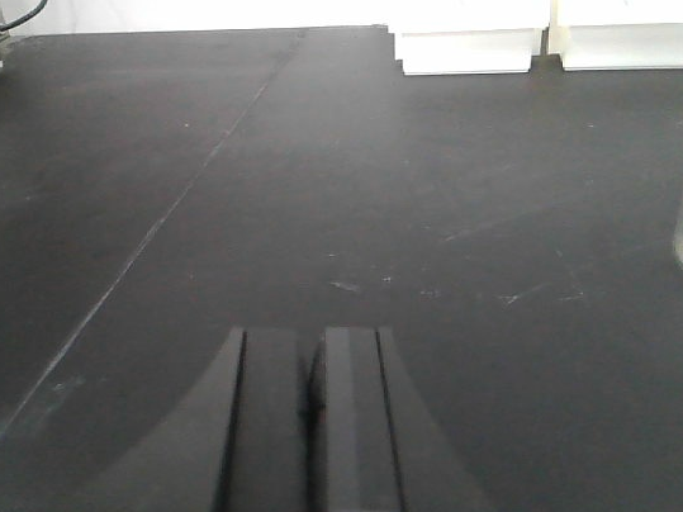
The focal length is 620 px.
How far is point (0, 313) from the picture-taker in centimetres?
37.1

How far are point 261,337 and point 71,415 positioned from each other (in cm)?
23.3

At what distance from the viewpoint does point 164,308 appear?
365mm

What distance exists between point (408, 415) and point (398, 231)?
329 millimetres

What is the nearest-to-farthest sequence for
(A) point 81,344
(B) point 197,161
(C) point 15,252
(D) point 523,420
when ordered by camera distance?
(D) point 523,420 → (A) point 81,344 → (C) point 15,252 → (B) point 197,161

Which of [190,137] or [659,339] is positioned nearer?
[659,339]

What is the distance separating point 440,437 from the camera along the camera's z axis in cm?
8.7

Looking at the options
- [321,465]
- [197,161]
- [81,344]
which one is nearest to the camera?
[321,465]

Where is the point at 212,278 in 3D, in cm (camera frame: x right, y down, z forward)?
(-8.0, 1.4, 38.6)

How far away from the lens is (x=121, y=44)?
2.889ft

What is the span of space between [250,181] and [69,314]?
0.179 metres

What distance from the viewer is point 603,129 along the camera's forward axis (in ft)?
1.705

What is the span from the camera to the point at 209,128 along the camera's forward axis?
23.34 inches

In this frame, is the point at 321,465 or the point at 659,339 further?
the point at 659,339

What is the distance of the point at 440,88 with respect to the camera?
633 millimetres

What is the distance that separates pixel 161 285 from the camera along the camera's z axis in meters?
0.383

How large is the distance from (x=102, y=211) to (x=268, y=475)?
428 millimetres

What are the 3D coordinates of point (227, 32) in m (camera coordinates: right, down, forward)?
(-0.167, -0.328, 0.894)

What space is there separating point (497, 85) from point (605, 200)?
23.7cm

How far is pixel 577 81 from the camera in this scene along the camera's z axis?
0.617 meters

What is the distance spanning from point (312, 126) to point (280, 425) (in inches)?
19.96

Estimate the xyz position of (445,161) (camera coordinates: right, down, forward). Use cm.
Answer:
(8.2, -7.5, 49.6)

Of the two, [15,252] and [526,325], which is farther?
[15,252]
